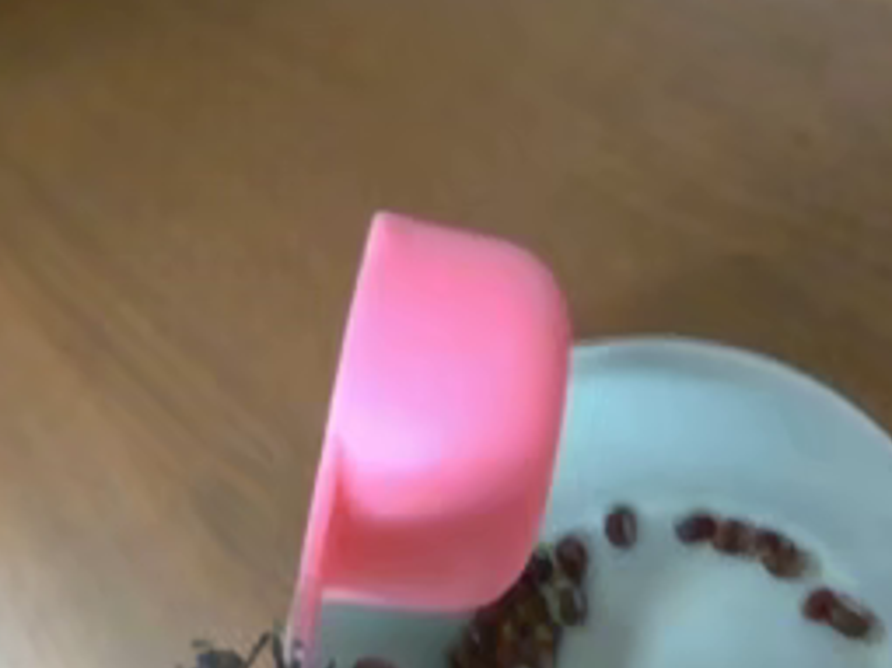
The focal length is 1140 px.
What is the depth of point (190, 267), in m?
0.455
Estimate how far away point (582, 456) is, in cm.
24.9
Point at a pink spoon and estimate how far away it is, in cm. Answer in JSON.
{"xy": [442, 442], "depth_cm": 11.5}
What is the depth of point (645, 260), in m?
0.350
